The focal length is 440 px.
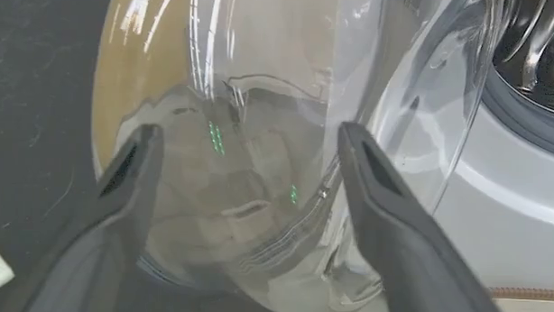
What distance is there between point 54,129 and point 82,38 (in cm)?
3.8

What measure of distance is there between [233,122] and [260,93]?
0.017 meters

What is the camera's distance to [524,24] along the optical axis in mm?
785

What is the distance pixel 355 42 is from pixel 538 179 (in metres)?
0.438

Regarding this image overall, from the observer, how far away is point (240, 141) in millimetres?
195

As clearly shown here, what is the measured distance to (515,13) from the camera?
2.536ft

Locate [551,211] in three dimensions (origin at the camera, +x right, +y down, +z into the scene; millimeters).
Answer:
(330, 66, 547)

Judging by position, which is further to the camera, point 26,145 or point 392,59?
point 392,59

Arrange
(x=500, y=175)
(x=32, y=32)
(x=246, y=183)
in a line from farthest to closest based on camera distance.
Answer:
(x=500, y=175) → (x=246, y=183) → (x=32, y=32)

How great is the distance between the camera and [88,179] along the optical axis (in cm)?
19.5

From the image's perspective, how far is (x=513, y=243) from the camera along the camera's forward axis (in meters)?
0.576

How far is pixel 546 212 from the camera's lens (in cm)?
54.7

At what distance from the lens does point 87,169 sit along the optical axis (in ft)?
0.633

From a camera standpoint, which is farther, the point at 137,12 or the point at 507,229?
the point at 507,229

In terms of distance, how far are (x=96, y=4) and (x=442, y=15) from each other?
0.604 ft

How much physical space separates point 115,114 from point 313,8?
0.098 meters

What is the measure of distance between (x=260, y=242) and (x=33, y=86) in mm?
119

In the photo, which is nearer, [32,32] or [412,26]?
[32,32]

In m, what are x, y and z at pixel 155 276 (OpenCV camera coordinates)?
(-0.067, 0.066, 0.248)

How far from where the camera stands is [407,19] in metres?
0.227

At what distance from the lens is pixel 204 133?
19.1 cm

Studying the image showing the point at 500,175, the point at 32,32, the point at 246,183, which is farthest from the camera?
the point at 500,175

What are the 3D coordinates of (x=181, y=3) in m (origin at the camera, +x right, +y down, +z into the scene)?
(-0.039, -0.062, 0.175)
